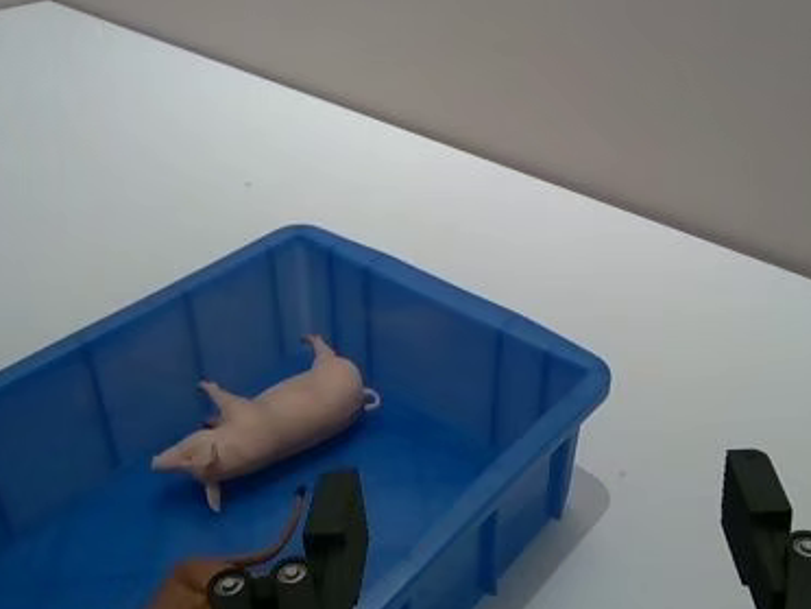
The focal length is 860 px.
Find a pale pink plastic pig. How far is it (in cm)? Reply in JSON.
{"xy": [321, 400], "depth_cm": 37.2}
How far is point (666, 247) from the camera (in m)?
0.549
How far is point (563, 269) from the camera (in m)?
0.525
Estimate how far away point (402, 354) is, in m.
0.398
